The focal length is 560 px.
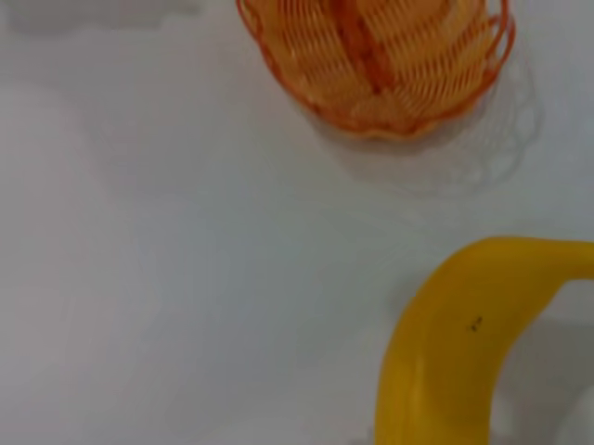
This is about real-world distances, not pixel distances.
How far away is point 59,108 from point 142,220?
0.092 metres

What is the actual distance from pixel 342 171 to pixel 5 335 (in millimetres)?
180

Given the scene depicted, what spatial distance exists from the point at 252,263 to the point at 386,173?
82 mm

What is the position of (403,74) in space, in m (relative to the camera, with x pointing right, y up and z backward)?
(0.054, 0.081, -0.305)

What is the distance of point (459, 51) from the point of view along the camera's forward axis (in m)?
0.293

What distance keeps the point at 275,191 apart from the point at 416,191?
7.1 cm

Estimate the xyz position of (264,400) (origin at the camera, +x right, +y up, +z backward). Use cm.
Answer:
(-1.6, -7.6, -24.3)

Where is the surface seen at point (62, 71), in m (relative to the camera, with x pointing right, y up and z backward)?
(-0.141, 0.089, -0.334)

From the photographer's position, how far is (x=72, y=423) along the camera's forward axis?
0.246m

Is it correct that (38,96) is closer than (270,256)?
No

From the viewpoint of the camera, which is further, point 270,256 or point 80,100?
point 80,100

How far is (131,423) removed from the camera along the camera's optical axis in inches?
9.60

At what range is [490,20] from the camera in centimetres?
28.2

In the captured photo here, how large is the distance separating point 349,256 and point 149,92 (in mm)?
152

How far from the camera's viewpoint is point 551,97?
0.298 metres

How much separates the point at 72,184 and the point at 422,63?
0.197 meters

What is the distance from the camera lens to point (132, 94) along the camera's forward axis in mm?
322

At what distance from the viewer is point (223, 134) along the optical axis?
1.002ft

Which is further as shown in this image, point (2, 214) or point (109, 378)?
point (2, 214)

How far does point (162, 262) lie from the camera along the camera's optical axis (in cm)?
27.5

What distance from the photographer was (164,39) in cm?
33.8
